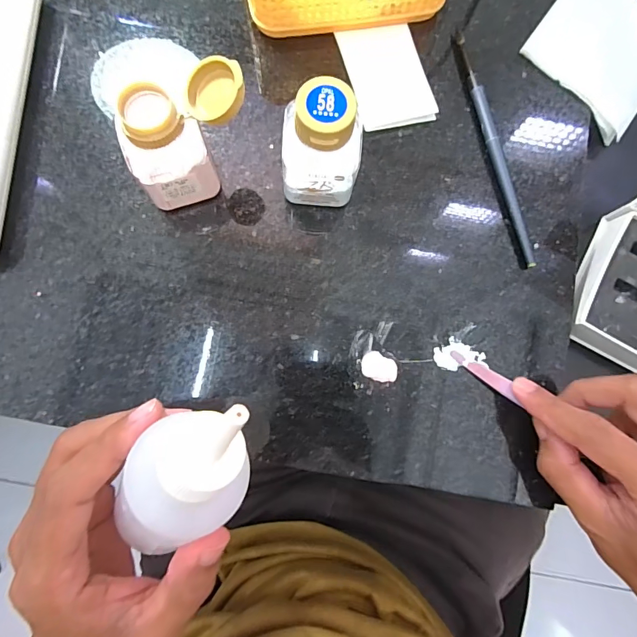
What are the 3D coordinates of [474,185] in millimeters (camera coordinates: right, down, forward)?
(100, -86, 271)

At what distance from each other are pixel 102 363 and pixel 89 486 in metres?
0.098

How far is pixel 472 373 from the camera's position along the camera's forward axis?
251 mm

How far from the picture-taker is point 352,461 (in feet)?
0.794

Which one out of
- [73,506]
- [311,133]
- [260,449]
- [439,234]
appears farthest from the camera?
[439,234]

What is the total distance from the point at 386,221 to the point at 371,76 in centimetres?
9.8

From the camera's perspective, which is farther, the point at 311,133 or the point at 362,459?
the point at 362,459

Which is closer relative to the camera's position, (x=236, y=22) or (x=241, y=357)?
(x=241, y=357)

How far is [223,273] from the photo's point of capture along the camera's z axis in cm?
25.4

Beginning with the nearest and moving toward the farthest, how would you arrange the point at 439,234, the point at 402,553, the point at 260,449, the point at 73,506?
1. the point at 73,506
2. the point at 260,449
3. the point at 439,234
4. the point at 402,553

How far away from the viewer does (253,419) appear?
24.3cm

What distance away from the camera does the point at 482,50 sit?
282 millimetres

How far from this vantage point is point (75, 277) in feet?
0.817

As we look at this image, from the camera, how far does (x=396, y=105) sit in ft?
0.886

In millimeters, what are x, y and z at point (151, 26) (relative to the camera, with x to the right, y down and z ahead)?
(-109, -190, 273)

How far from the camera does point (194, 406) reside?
0.797 ft

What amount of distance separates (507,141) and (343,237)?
0.127 meters

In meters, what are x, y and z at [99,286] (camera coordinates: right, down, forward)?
(-0.130, -0.019, 0.249)

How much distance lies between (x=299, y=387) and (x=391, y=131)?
0.174m

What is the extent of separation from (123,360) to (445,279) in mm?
198

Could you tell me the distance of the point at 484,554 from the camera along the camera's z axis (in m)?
0.456

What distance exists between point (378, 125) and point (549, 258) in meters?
0.137

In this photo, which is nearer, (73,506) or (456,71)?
(73,506)
